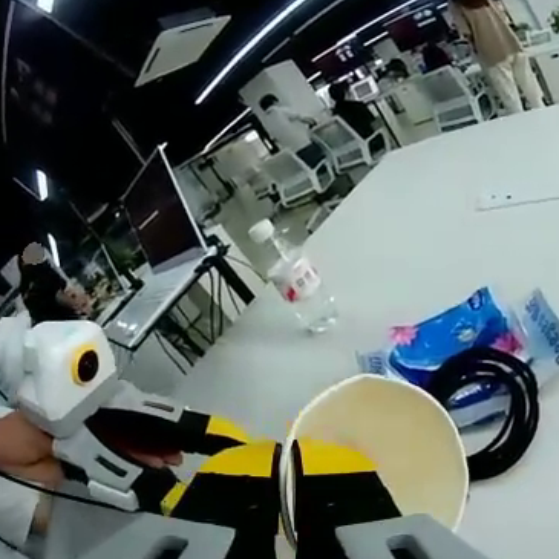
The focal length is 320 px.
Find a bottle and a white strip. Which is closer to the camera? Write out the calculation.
Bottle: pixel (290, 273), depth ≈ 41.1 cm
White strip: pixel (270, 28), depth ≈ 340.1 cm
Depths: 41.1 < 340.1
Closer: bottle
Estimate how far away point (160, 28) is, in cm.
202.8
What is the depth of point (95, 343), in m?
0.185
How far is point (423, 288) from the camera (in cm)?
39.2
